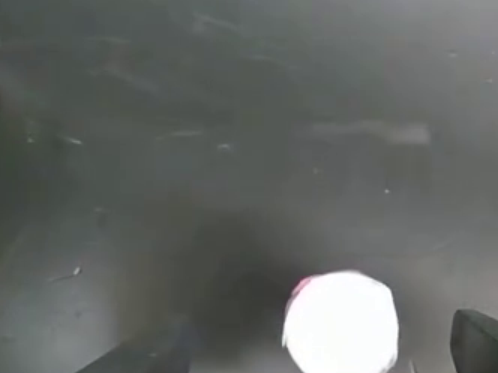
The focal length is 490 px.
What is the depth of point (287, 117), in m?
0.176
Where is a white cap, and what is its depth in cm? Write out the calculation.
Position in the image: (339, 331)
Opposite edges: (282, 328), (399, 328)
Apparent size = 399 − 282 = 117 px
Real size ≈ 2.6 cm
Distance from the camera = focal length × real size ÷ apparent size = 490 × 2.6 ÷ 117 = 10.9 cm
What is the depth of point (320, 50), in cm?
17.6
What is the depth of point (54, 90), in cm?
17.6
